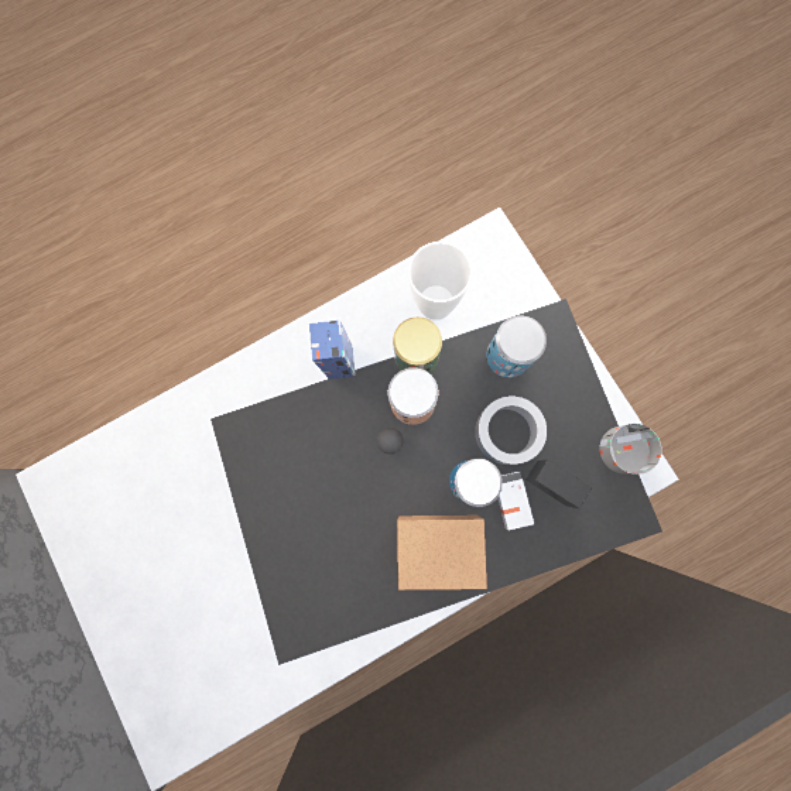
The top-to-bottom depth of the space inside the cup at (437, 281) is 0.13 m.
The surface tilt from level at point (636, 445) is 0 degrees.
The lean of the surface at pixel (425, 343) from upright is 90 degrees.
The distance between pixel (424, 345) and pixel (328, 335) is 0.14 m.
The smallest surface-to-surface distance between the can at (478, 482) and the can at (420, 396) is 0.09 m.
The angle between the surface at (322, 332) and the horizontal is 0 degrees.
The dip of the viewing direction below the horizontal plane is 81 degrees.
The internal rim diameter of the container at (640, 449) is 0.08 m.
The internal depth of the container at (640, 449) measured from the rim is 0.04 m.
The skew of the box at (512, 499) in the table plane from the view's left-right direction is 77 degrees.
